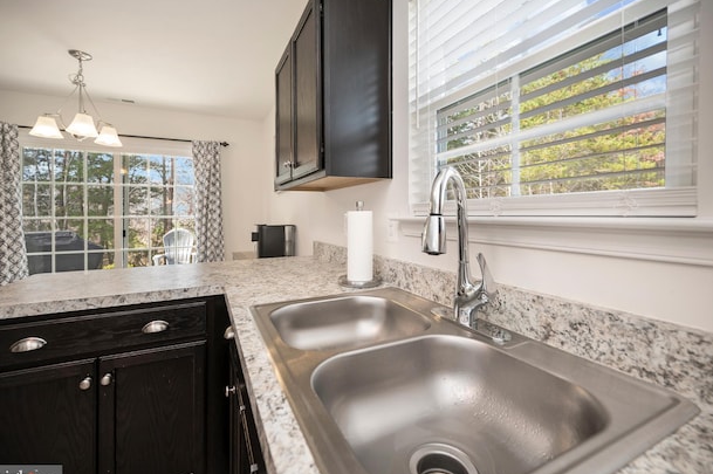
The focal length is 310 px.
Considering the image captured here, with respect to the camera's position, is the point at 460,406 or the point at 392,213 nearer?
the point at 460,406

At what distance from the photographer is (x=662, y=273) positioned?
557mm

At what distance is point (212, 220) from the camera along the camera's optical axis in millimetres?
3944

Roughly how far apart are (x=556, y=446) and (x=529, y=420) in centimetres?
6

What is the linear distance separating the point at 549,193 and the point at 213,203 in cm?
393

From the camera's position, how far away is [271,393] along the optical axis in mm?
515

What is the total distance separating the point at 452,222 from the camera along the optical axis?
99 centimetres

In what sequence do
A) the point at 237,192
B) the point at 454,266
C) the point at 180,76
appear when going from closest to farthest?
the point at 454,266, the point at 180,76, the point at 237,192

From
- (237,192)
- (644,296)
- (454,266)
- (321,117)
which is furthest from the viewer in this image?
(237,192)

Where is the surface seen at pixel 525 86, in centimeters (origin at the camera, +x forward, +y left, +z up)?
(83, -44, 40)

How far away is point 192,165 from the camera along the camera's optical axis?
158 inches

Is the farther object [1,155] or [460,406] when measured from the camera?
[1,155]

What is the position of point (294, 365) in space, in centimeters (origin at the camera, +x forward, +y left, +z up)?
(62, 12, -26)

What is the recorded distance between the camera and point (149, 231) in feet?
12.5

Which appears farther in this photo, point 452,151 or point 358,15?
point 358,15

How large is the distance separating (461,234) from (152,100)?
159 inches

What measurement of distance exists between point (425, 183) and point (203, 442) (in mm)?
1371

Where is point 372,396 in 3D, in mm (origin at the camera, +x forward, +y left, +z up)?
(689, -36, -355)

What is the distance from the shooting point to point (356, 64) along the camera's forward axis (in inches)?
51.0

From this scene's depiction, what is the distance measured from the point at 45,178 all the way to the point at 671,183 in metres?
4.87

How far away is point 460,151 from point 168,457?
157cm

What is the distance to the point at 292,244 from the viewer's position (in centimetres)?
287

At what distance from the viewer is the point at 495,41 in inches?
34.9
